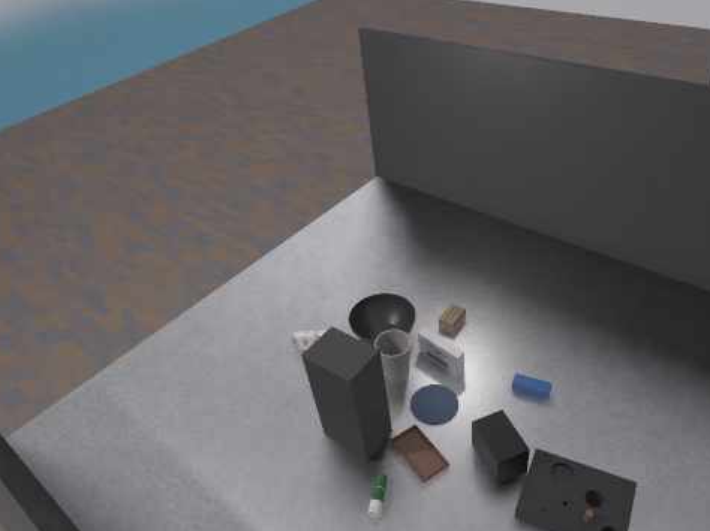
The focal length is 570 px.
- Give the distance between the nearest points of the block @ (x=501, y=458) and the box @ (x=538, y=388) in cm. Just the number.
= 10.2
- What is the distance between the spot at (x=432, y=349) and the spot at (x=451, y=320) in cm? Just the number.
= 9.5
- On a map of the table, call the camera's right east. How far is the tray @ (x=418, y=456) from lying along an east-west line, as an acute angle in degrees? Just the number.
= 59
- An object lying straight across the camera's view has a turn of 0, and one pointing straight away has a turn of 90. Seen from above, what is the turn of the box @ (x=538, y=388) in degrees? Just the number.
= 28
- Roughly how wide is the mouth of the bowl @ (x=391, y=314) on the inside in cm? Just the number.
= 14.3
